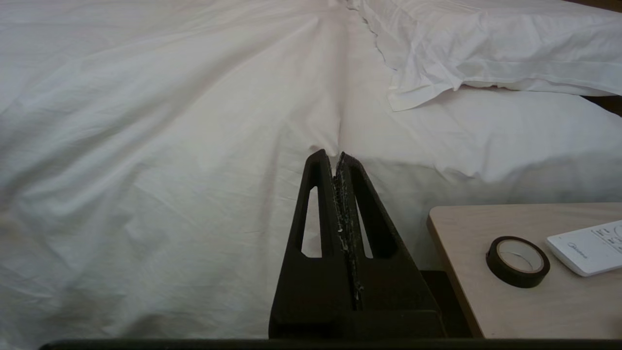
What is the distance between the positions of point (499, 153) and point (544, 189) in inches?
3.43

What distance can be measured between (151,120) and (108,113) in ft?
0.155

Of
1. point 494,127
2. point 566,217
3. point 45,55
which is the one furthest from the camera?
point 45,55

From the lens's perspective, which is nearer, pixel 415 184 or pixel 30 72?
pixel 415 184

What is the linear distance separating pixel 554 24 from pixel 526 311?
44.6 centimetres

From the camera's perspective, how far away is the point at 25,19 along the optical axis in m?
0.825

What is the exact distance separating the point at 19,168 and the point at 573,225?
0.645 m

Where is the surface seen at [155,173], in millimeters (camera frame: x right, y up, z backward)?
(-177, 4, -357)

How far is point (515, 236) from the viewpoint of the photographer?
349 millimetres

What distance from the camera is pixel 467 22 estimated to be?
0.483 metres

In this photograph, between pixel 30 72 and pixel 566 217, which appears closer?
pixel 566 217

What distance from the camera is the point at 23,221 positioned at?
354mm

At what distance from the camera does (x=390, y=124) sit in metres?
0.454

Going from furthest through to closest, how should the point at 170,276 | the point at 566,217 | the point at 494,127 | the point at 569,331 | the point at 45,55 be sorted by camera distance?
the point at 45,55
the point at 494,127
the point at 566,217
the point at 170,276
the point at 569,331

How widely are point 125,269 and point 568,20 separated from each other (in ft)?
2.378

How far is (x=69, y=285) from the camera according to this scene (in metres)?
0.373

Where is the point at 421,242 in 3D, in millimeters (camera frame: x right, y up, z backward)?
(170, -102, -486)

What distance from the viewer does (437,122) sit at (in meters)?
0.454

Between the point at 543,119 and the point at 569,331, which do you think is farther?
the point at 543,119

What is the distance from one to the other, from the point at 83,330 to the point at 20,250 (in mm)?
130

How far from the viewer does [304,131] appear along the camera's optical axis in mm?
359

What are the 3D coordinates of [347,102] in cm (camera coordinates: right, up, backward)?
(5.6, 11.6, -49.3)

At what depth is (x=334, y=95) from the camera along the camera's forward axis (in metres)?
0.398
